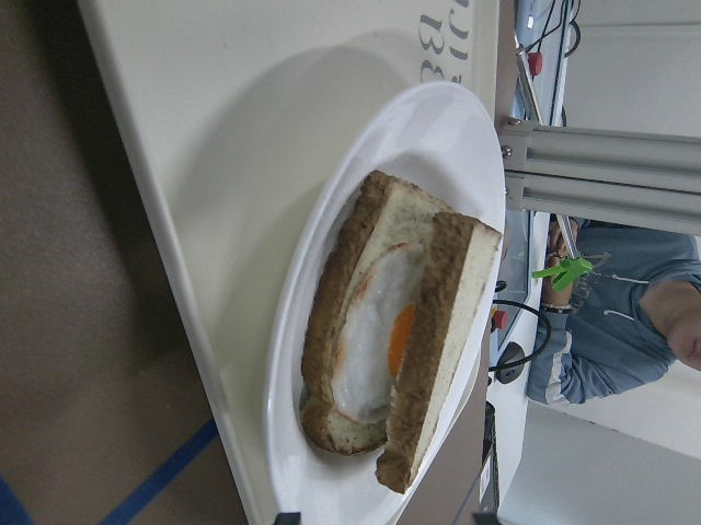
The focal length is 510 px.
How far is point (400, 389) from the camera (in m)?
0.216
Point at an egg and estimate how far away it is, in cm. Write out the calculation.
Location: (376, 330)
Edges: (351, 417), (400, 243)
Size in the image = √((400 − 351)² + (417 − 243)²) = 181 px
Actual size ≈ 8.1 cm
Depth = focal length × actual size ÷ size in the image = 510 × 8.1 ÷ 181 = 22.8 cm
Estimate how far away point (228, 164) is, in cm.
16.7
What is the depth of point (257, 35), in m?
0.166
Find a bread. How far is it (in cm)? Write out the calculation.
Location: (395, 213)
Edges: (342, 453), (432, 197)
Size in the image = √((432 − 342)² + (453 − 197)²) = 271 px
Actual size ≈ 12.2 cm
Depth = focal length × actual size ÷ size in the image = 510 × 12.2 ÷ 271 = 23.0 cm
